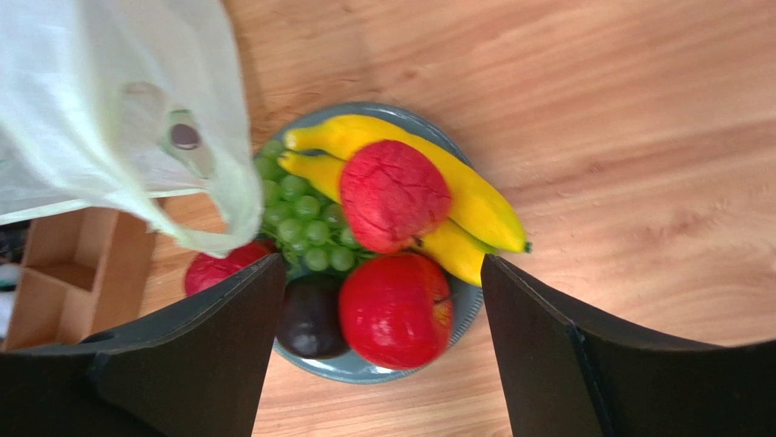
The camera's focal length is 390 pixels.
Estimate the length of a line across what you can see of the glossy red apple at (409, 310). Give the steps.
Physical size: about 7.6 cm
Edge pixels: (340, 323), (452, 302)
Apparent size = sqrt((452 - 340)^2 + (323 - 302)^2) = 114 px
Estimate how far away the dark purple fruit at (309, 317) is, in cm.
26.8
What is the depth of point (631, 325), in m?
0.080
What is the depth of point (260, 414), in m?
0.346
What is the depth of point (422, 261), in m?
0.257
